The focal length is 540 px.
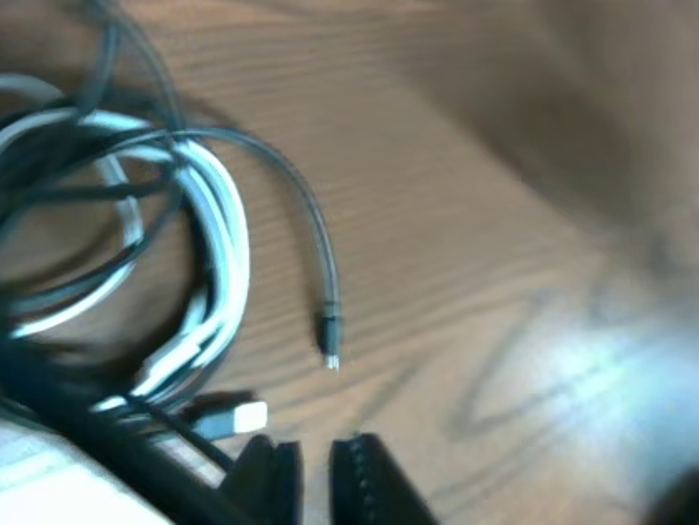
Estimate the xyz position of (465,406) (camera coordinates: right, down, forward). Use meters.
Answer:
(0.064, 0.081, 0.307)

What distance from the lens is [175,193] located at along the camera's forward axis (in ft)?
0.713

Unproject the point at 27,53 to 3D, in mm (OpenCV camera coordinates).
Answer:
(-118, -77, 189)

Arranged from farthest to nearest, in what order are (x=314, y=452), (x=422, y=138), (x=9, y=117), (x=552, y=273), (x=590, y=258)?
(x=590, y=258) → (x=552, y=273) → (x=422, y=138) → (x=314, y=452) → (x=9, y=117)

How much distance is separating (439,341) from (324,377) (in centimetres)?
7.6

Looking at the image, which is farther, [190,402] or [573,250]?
[573,250]

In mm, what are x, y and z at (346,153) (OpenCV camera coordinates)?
(-2, -54, 269)

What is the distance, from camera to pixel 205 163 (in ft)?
0.707

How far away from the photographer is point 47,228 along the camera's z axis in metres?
0.190

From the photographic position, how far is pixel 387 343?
0.911 feet

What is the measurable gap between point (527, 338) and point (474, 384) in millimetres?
54

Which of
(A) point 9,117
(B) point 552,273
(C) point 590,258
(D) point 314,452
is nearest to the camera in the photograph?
(A) point 9,117

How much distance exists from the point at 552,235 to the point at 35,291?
0.991ft

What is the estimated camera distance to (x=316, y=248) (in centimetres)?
25.6

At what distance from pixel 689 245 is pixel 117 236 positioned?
1.497 ft

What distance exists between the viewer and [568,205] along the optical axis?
37.4 cm

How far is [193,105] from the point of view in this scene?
0.225 m

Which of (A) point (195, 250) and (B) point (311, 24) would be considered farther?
(B) point (311, 24)

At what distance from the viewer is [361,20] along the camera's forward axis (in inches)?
11.04

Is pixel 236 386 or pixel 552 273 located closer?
pixel 236 386

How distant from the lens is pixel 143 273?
0.209m

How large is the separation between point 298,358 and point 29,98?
0.151 m

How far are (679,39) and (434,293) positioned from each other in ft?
1.190
